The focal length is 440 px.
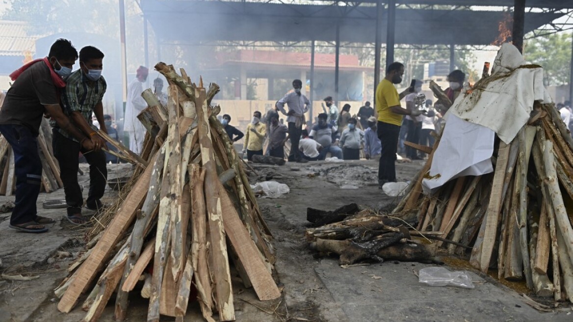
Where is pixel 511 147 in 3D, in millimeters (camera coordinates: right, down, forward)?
(2143, -124, 4180)

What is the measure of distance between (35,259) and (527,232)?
4.34 meters

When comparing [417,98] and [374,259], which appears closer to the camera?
[374,259]

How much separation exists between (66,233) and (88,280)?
2.00 meters

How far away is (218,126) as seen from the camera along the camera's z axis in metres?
4.15

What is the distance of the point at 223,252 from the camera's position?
3.09m

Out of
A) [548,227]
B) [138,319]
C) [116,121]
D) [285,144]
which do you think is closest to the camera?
[138,319]

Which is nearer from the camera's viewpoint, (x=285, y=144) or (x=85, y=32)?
(x=285, y=144)

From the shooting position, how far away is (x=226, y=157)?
4156 millimetres

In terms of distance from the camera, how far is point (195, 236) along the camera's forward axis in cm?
310

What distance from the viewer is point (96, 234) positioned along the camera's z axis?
4316 millimetres

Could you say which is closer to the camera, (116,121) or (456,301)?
(456,301)

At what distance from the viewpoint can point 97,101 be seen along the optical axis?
5.40m

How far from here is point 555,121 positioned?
169 inches

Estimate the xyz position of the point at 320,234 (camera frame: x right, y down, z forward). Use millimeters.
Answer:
(333, 721, 4281)

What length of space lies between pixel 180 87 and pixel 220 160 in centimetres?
75

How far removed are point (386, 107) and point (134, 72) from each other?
94.3ft

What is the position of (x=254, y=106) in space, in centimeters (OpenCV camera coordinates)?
(-210, -357, 2862)

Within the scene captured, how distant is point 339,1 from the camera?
18.2 m

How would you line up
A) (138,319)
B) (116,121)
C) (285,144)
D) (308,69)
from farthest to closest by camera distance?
1. (308,69)
2. (116,121)
3. (285,144)
4. (138,319)

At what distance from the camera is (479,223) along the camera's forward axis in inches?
167

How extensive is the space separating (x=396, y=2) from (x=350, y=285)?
16228mm

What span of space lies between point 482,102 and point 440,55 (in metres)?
48.7
